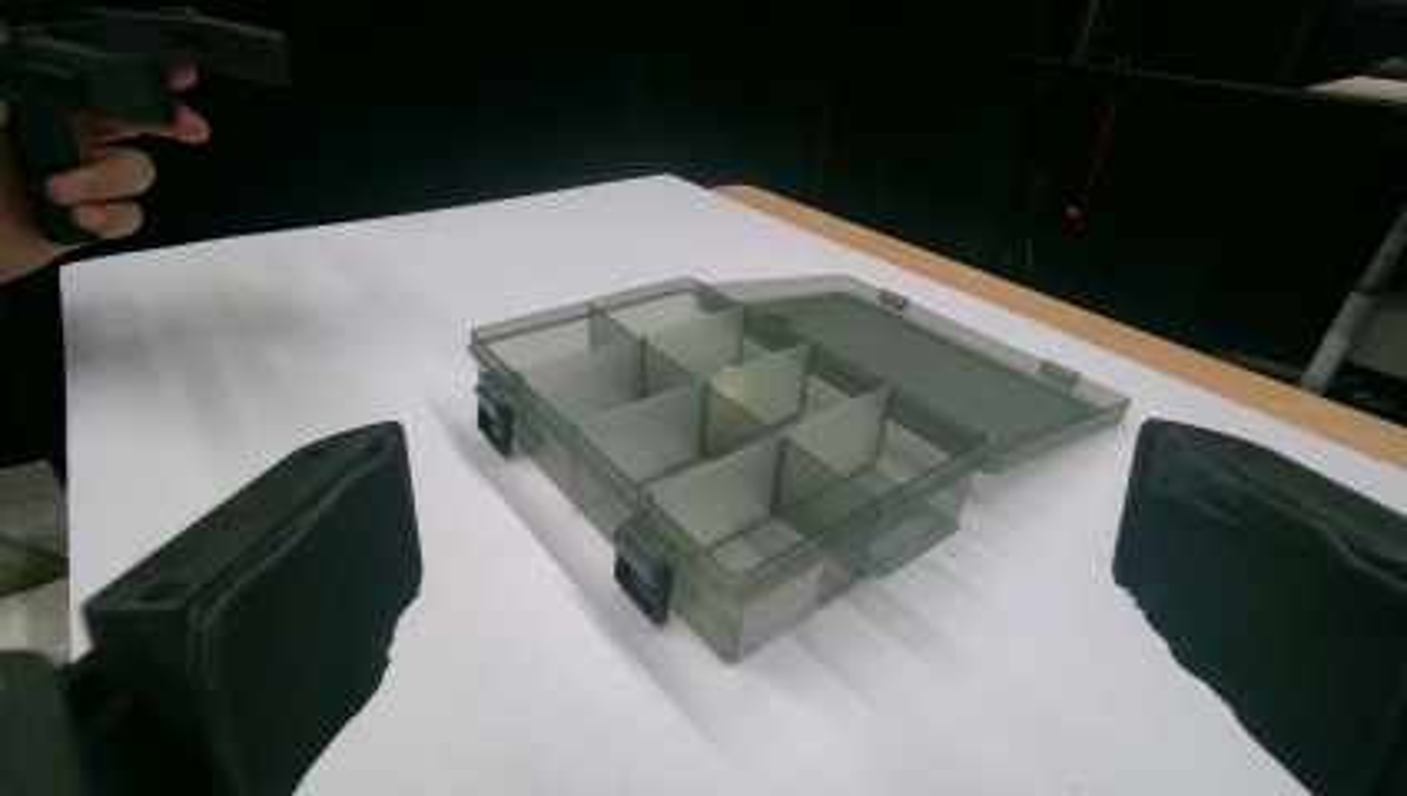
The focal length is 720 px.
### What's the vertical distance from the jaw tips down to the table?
I'd estimate 13.1 cm.

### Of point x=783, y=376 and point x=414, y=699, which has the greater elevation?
Point x=783, y=376 is higher.

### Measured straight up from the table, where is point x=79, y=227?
Its height is 7.3 cm.

